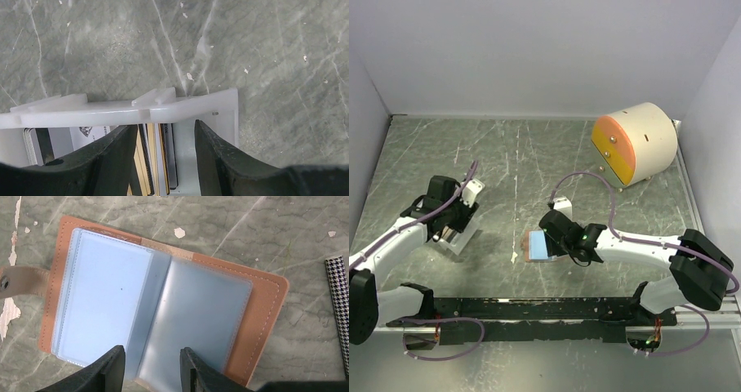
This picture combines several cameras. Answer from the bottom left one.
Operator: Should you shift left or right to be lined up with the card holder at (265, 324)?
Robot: Right.
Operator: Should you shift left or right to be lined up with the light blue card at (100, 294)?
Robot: Left.
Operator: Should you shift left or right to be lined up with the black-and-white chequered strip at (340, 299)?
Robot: Right.
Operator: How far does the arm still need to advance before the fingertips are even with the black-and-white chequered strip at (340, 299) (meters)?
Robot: 0.026m.
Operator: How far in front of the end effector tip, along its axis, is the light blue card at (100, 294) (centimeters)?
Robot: 3.6cm.
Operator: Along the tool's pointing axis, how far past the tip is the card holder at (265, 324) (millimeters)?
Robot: 12mm.
